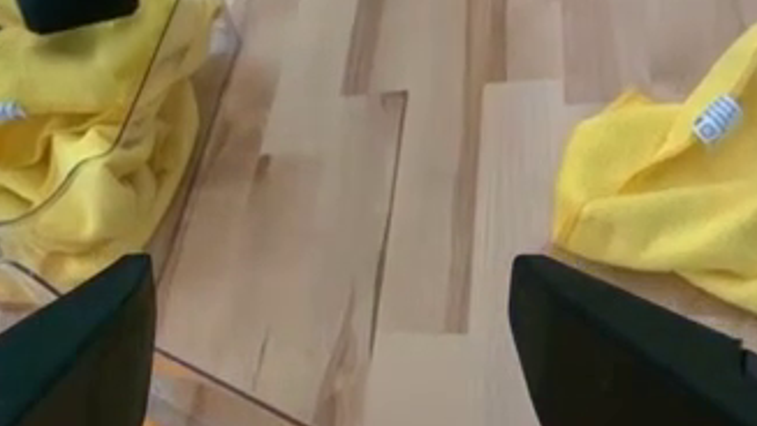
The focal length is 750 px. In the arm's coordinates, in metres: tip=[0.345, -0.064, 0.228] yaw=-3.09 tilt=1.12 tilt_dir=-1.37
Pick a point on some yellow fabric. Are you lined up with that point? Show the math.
Yellow fabric: at (68, 170)
Going straight down, the gripper lands: below the image
Error right in the image ≈ -0.175 m
Error up in the image ≈ 0.206 m
Image right, in the arm's axes = (cos(yaw), sin(yaw)) = (cos(-3.09), sin(-3.09)) = (-0.999, -0.052)
Image up, in the arm's axes = (-sin(yaw), cos(yaw)) = (0.052, -0.999)
Move = error right × image right + error up × image up = -0.175 × (-0.999, -0.052) + 0.206 × (0.052, -0.999) = (0.186, -0.197) m
Target = tip + move = (0.345, -0.064) + (0.186, -0.197) = (0.531, -0.261) m
Length of the move = √(0.186² + (-0.197)²) = 0.271 m
Lined up (within 0.02 m)? 0.271 ≥ 0.02, so no
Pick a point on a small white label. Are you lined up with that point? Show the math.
Small white label: at (716, 121)
Going straight down, the gripper lands: below the image
Error right in the image ≈ 0.135 m
Error up in the image ≈ 0.172 m
Image right, in the arm's axes = (cos(yaw), sin(yaw)) = (cos(-3.09), sin(-3.09)) = (-0.999, -0.052)
Image up, in the arm's axes = (-sin(yaw), cos(yaw)) = (0.052, -0.999)
Move = error right × image right + error up × image up = 0.135 × (-0.999, -0.052) + 0.172 × (0.052, -0.999) = (-0.126, -0.179) m
Target = tip + move = (0.345, -0.064) + (-0.126, -0.179) = (0.219, -0.243) m
Length of the move = √((-0.126)² + (-0.179)²) = 0.219 m
Lined up (within 0.02 m)? 0.219 ≥ 0.02, so no
